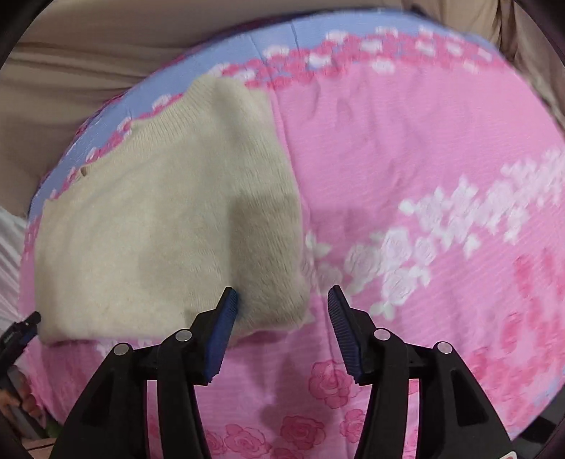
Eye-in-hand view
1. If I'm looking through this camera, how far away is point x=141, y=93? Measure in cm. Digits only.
32.1
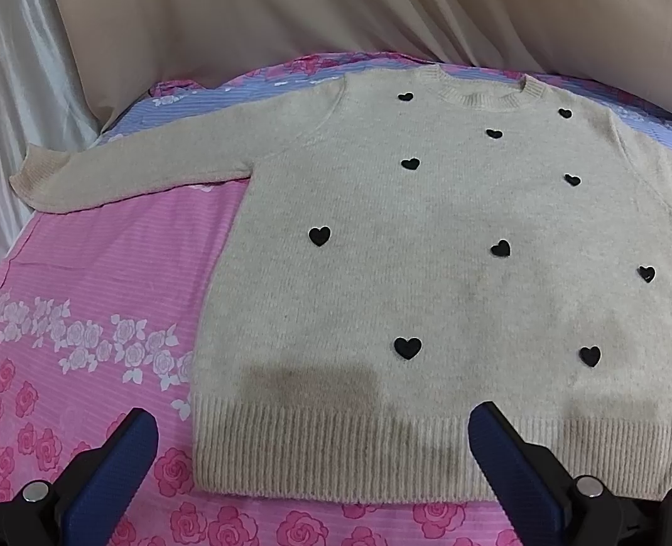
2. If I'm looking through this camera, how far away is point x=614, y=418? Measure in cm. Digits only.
22.4
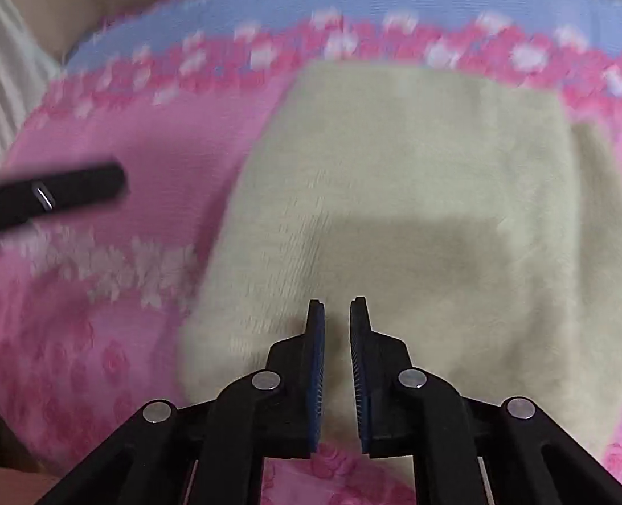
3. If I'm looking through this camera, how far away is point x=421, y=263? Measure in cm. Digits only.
15.7
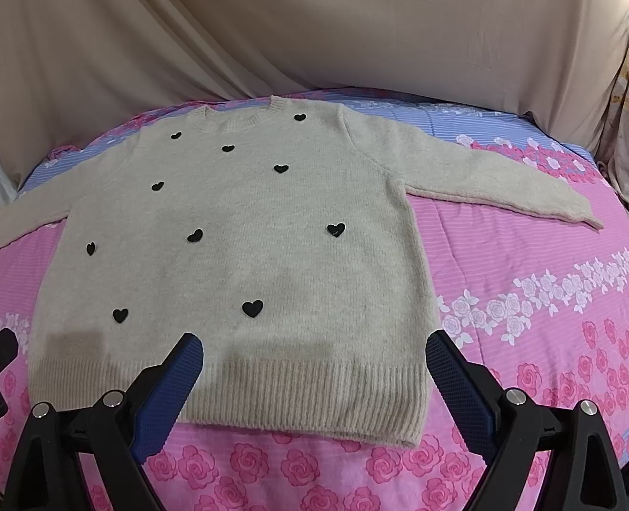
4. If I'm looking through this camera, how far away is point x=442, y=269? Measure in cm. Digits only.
31.4
